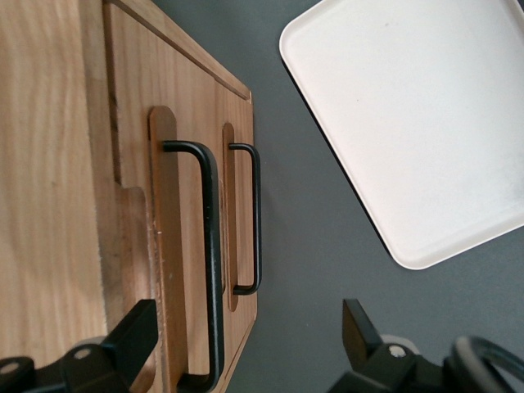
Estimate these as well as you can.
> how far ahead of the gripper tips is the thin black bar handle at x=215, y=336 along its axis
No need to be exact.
4 cm.
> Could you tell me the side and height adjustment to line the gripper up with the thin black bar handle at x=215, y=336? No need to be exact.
Left 2 cm and down 4 cm.
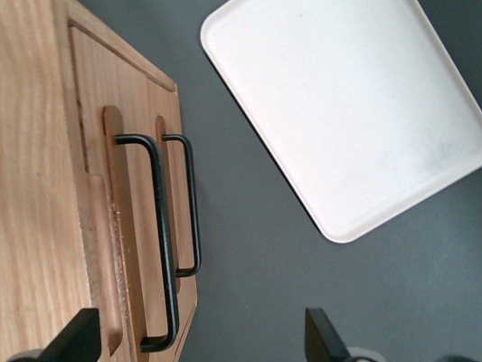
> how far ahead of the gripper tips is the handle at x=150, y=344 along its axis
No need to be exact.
11 cm.
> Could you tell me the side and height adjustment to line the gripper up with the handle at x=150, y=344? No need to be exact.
Left 5 cm and down 8 cm.
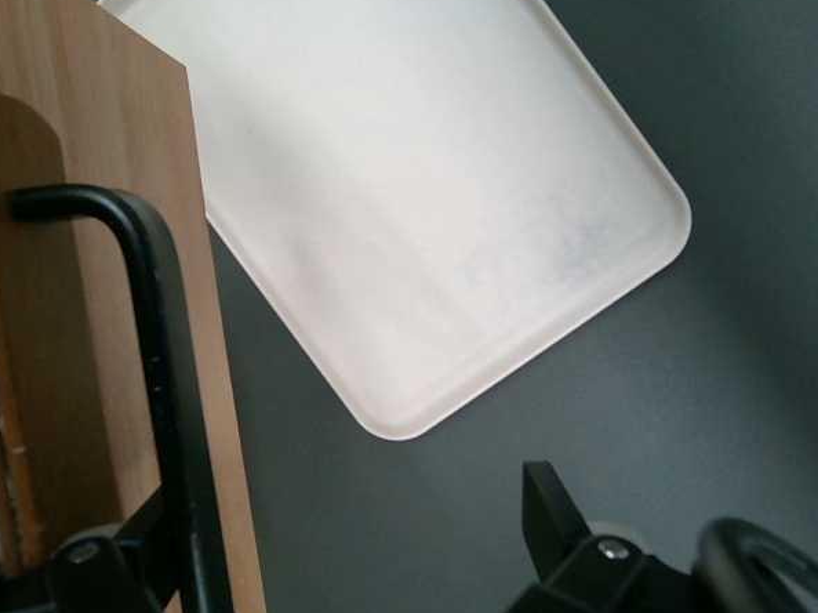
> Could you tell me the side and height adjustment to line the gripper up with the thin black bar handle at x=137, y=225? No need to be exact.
Left 5 cm and up 7 cm.
